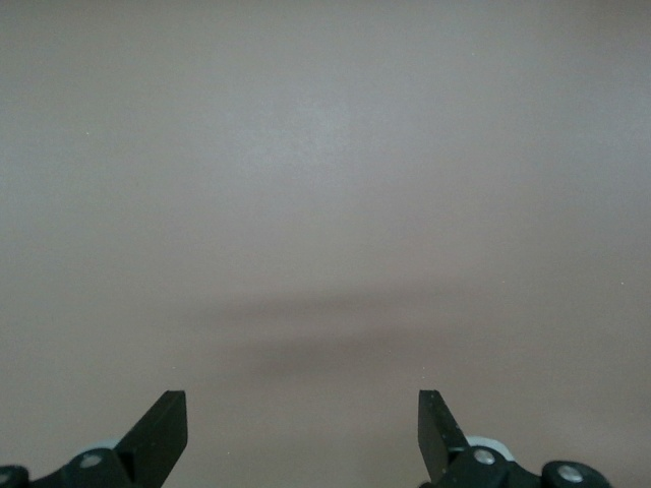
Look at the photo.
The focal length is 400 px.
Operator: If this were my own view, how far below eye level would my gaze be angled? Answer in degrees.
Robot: 83
